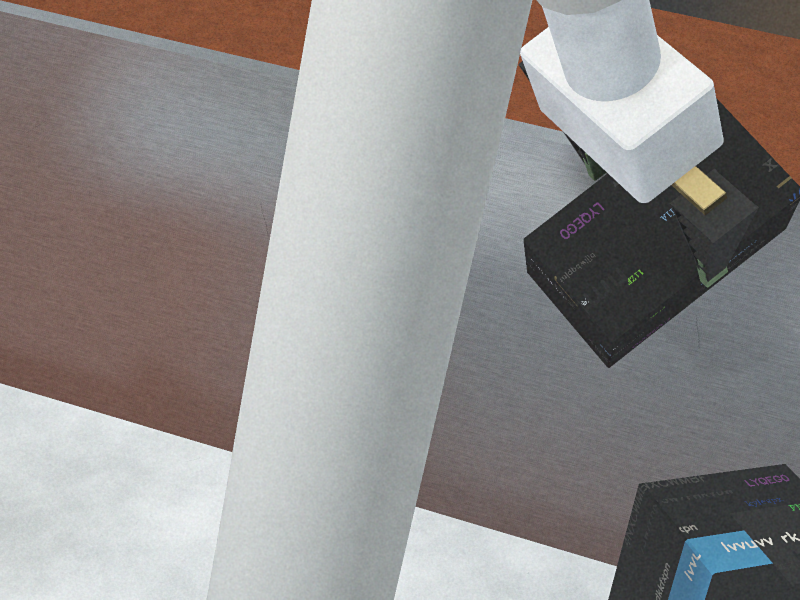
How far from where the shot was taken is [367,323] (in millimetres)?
344

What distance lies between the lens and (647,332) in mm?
793

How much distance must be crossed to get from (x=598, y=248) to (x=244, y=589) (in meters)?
0.426

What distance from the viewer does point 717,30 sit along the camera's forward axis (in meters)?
4.667

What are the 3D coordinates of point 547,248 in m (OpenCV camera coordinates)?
(0.083, -0.029, 0.763)

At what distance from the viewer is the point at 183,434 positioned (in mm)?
1065

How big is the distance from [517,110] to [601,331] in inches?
120.38

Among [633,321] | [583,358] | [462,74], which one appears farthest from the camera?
[583,358]

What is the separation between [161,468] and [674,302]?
12.19 inches

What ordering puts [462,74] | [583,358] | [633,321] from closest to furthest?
1. [462,74]
2. [633,321]
3. [583,358]

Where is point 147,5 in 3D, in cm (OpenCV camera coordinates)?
(-76.7, -89.5, 412.7)

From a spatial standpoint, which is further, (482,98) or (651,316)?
(651,316)

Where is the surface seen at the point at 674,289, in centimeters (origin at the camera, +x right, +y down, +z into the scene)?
(15.1, -0.6, 74.8)

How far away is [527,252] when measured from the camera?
78.1 cm

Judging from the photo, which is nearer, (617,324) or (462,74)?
(462,74)

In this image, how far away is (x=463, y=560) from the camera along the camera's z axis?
75.0 cm

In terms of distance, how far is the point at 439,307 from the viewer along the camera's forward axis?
352 millimetres

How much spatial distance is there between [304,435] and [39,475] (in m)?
0.453

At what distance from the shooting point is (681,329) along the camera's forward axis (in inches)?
35.33

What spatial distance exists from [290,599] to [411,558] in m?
0.380

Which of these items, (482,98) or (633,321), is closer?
(482,98)

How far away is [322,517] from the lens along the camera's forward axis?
36.3cm

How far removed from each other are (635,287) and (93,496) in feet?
1.059
